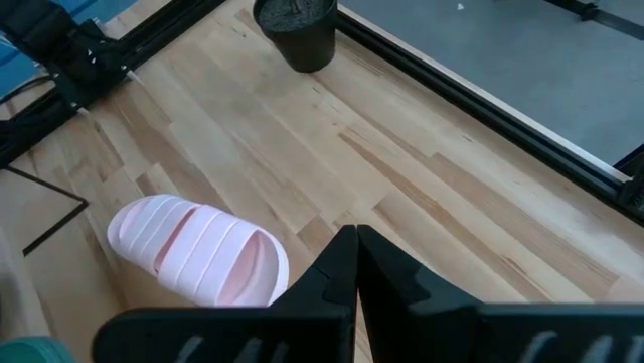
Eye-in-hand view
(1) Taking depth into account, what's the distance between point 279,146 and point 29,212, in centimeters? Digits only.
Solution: 43.3
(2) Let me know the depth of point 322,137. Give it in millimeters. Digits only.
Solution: 480
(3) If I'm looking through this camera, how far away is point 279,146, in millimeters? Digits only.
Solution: 488
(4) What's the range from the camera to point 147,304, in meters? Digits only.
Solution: 0.423
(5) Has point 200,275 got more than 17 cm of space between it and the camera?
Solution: yes
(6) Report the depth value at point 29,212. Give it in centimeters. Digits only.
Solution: 53.3
